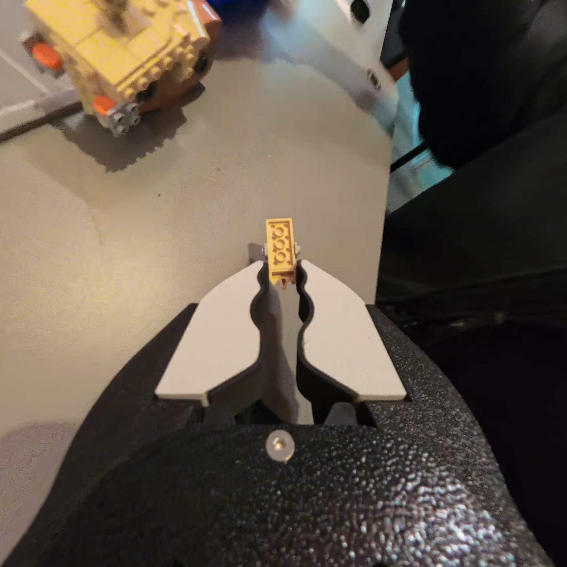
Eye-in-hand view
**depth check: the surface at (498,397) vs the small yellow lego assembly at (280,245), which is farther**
The surface at (498,397).

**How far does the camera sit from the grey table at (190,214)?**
14.5 cm.

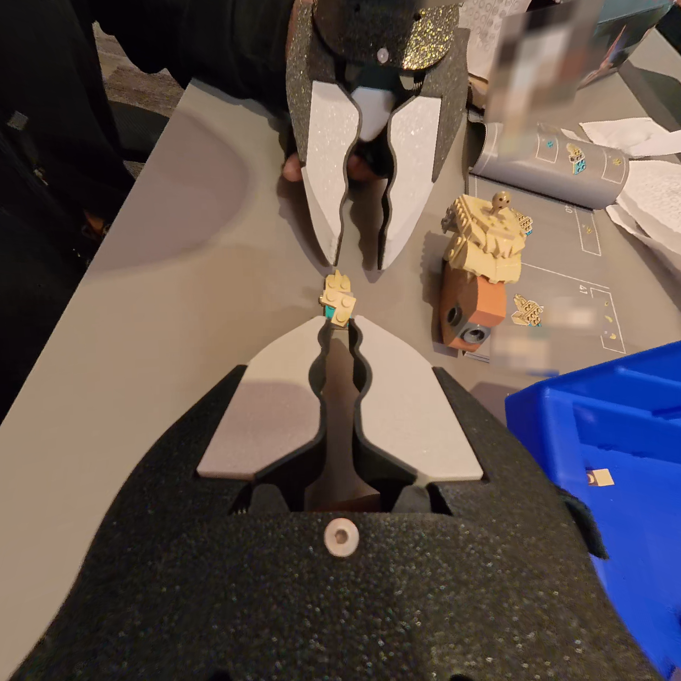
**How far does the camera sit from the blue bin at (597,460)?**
16.9 cm.

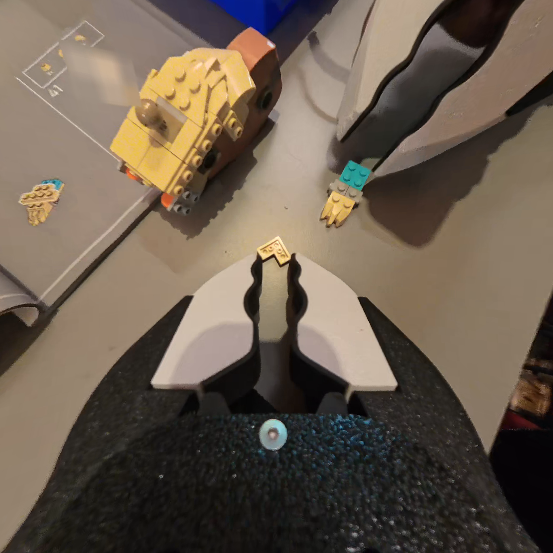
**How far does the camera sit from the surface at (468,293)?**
15.1 cm.

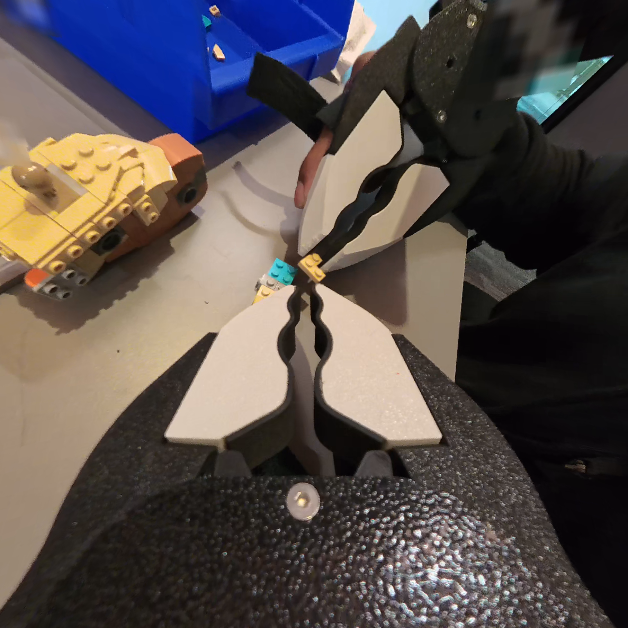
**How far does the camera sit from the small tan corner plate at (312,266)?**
16.4 cm.

